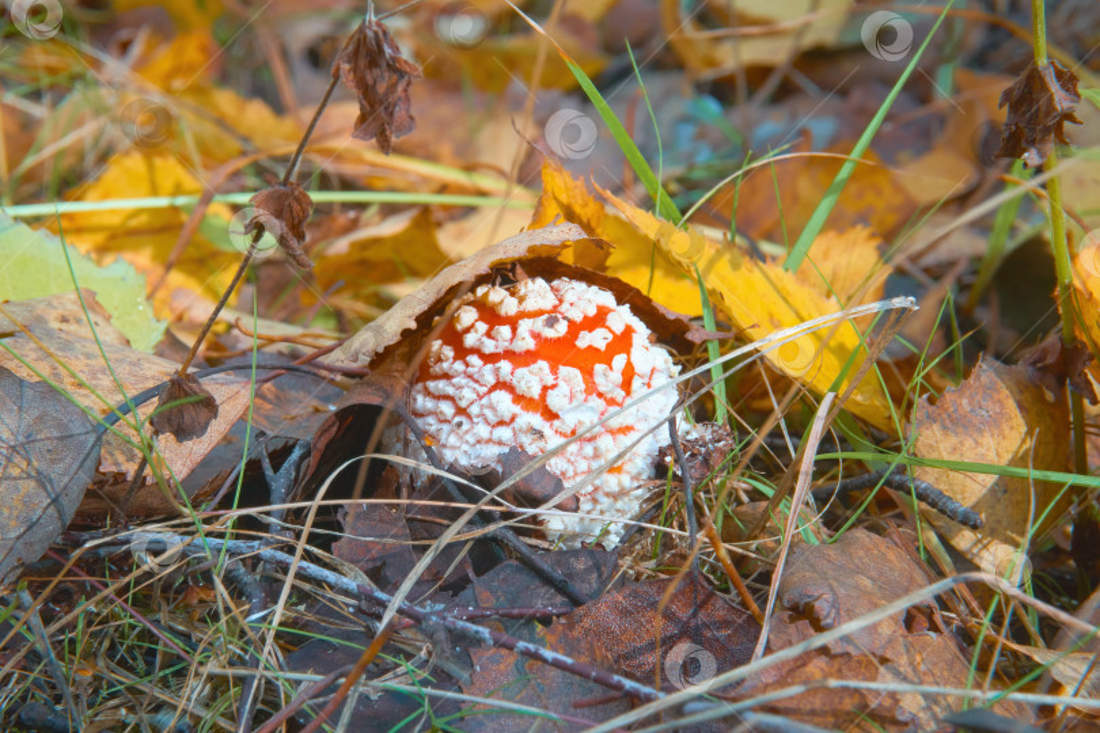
What distance separates the curled dry leaf at (443, 287) from the small stick at (408, 610)?
about 7.1 cm
How much is the width of the fly agaric mushroom?
about 5.8 cm
How long is the yellow maple leaf at (772, 312) from one end to the other?
about 9.4 cm
Work out how far the fly agaric mushroom is from the camera's viewpoint.
about 24.7 cm
